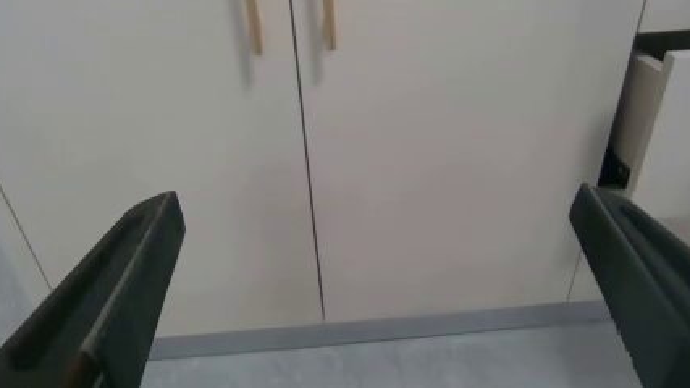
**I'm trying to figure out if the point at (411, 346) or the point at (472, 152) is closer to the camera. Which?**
the point at (472, 152)

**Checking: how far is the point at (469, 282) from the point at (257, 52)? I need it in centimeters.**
49.3cm

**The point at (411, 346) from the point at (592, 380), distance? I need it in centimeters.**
31.5cm

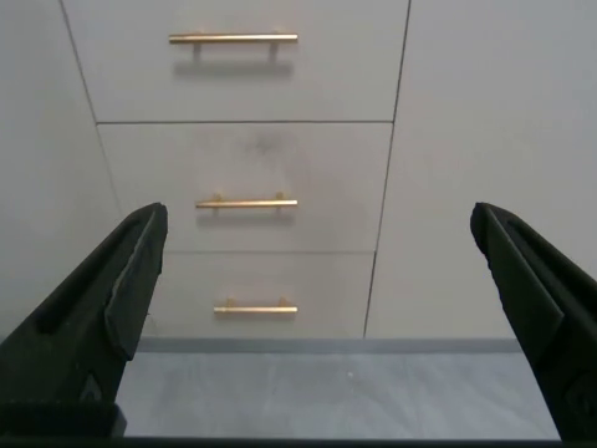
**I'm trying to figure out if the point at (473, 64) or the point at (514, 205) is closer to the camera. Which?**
the point at (473, 64)

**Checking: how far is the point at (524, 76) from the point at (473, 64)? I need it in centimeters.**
7.7cm

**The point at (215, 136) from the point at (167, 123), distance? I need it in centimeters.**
6.9cm

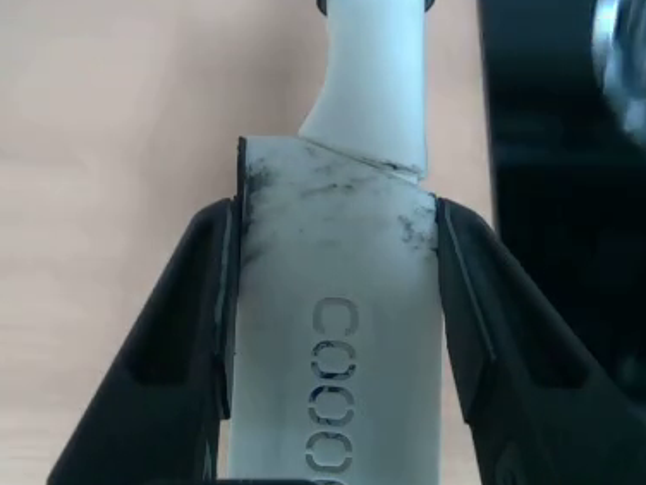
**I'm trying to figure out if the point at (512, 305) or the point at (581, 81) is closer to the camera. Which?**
the point at (512, 305)

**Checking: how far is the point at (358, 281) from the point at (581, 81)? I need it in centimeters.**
34.4cm

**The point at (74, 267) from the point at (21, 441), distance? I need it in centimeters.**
10.0cm

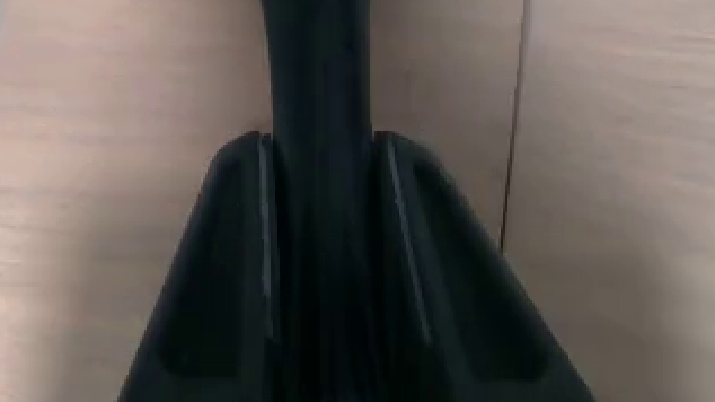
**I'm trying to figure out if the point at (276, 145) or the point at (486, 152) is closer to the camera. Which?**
the point at (276, 145)

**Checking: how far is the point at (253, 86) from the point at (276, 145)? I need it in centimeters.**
5.3cm

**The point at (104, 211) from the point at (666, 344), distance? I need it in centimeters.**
12.1cm

